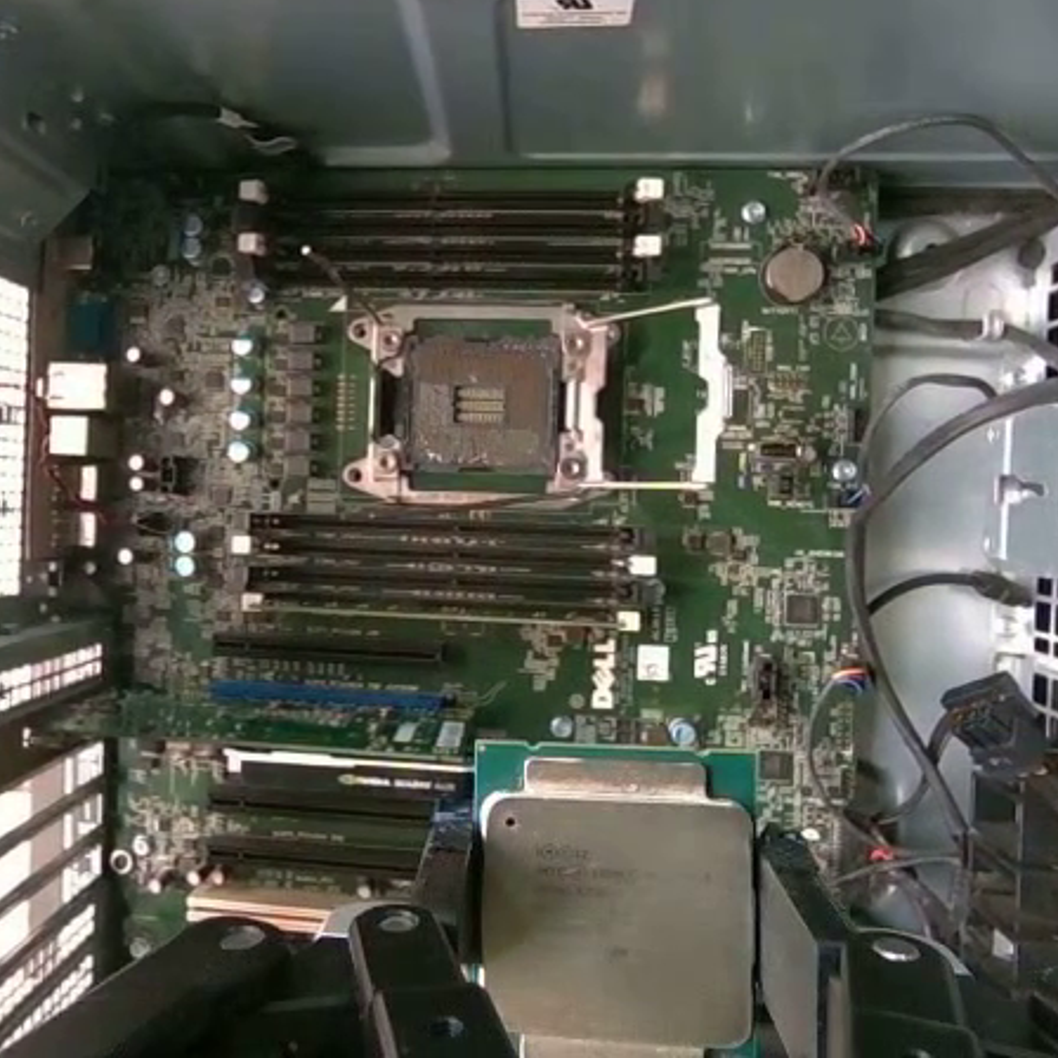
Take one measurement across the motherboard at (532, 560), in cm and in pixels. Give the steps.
Actual size ~ 27.3 cm
Endpoints: (121, 560), (841, 560)
Apparent size = 841 - 121 = 720 px
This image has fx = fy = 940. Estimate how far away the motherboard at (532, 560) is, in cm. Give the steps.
Depth = focal length * actual size / apparent size = 940 * 27.3 / 720 = 35.6 cm
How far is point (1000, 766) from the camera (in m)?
0.260
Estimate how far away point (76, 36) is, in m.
0.271
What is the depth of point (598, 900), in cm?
15.1
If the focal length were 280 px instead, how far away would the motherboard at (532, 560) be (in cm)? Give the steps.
Depth = focal length * actual size / apparent size = 280 * 27.3 / 720 = 10.6 cm
